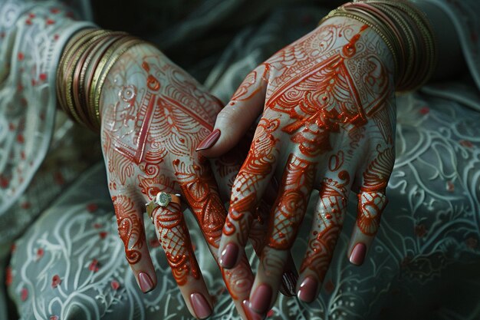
the ring actual length ... 20 mm
